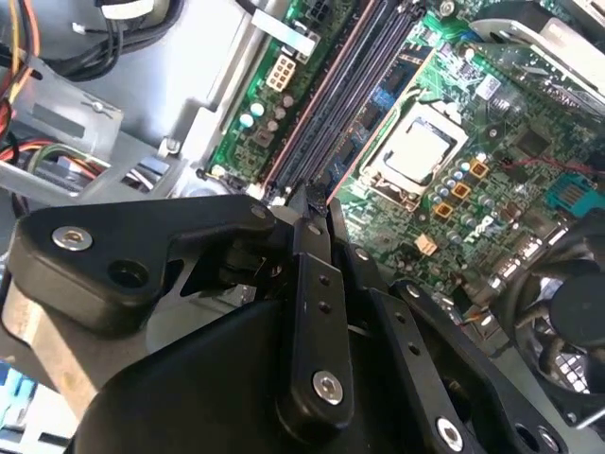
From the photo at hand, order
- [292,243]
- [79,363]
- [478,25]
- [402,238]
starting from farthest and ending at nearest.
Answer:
1. [402,238]
2. [478,25]
3. [292,243]
4. [79,363]

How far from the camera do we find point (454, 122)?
0.245m

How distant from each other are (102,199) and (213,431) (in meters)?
0.162

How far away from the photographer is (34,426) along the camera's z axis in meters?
0.157

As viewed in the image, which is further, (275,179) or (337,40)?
(275,179)

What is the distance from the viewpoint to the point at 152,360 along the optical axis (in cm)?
6.1

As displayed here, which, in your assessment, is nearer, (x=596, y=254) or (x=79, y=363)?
(x=79, y=363)

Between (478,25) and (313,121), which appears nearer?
(478,25)

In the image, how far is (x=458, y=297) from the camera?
1.022 ft

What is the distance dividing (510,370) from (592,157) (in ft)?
0.524

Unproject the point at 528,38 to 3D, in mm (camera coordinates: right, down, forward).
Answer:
(102, -84, 166)

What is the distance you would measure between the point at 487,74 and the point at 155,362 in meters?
0.253

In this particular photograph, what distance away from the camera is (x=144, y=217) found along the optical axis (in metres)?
0.085

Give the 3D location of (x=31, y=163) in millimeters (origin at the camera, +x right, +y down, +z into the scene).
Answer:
(-150, -35, 206)

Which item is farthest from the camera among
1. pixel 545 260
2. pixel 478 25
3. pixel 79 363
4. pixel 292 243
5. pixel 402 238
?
pixel 402 238

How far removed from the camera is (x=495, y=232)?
0.957 ft

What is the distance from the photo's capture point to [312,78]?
22.8 cm

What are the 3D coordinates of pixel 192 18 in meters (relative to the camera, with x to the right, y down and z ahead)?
(-0.067, -0.128, 0.229)

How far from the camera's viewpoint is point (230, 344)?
7.1cm

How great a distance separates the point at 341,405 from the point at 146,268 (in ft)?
0.143

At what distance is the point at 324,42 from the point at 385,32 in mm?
35

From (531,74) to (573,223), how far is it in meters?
0.113

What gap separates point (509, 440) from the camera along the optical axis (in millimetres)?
73
